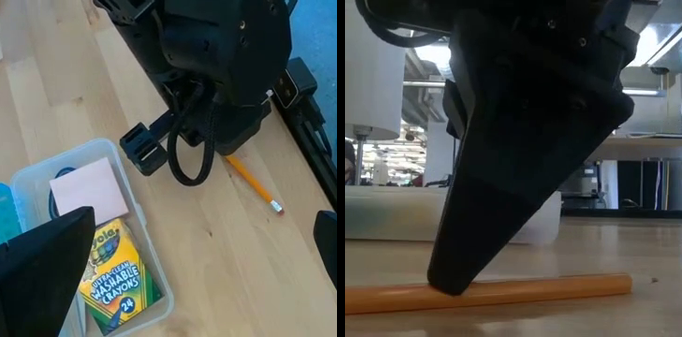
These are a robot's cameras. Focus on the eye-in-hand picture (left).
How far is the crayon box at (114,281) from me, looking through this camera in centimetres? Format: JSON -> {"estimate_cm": 31.5}
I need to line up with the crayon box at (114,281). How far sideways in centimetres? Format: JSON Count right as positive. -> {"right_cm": -7.6}
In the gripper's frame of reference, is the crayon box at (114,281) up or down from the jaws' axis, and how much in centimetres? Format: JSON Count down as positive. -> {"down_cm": 16.0}
